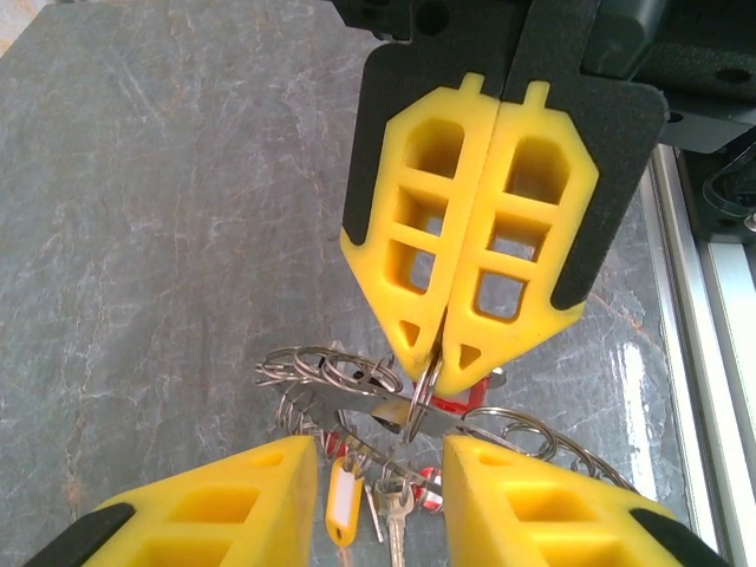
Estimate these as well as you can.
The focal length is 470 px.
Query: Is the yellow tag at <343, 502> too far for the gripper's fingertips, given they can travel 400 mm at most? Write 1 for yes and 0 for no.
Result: 0
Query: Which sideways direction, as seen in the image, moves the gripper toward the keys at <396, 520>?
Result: Right
